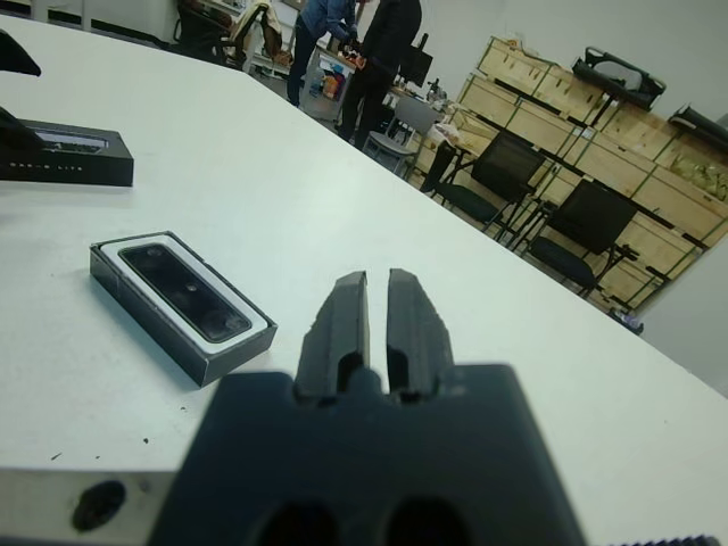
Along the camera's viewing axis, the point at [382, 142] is two hundred seventy-two centimetres out.
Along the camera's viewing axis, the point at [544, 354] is thirty-seven centimetres out.
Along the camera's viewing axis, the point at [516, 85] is two hundred ninety-four centimetres out.
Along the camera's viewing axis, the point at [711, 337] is two hundred nine centimetres out.
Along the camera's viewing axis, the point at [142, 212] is twenty-seven centimetres out.
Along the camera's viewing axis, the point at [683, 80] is two hundred forty-two centimetres out.
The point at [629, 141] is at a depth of two hundred fifty-five centimetres.
